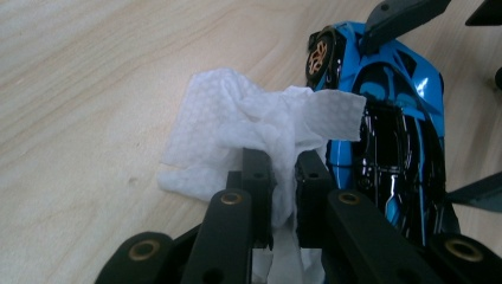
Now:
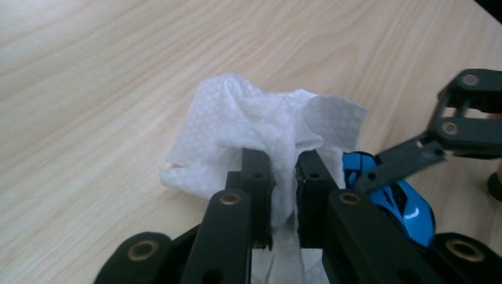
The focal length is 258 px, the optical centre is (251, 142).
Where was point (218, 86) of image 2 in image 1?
moved
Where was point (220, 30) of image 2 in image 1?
out of view
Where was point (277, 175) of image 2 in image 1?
moved
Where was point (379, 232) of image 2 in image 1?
on the gripper
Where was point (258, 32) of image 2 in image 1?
out of view
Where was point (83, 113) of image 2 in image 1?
out of view
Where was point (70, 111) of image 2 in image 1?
out of view
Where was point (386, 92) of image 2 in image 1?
out of view
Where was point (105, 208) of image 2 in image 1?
[114, 49]
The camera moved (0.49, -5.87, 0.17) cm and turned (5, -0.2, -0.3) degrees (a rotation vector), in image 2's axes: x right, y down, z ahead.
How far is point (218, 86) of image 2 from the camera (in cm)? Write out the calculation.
Match in image 1: it moved, so can't triangulate
Estimated depth ≈ 10.3 cm
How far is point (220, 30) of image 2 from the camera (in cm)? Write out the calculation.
Match in image 1: out of view, so can't triangulate
Estimated depth ≈ 16.2 cm
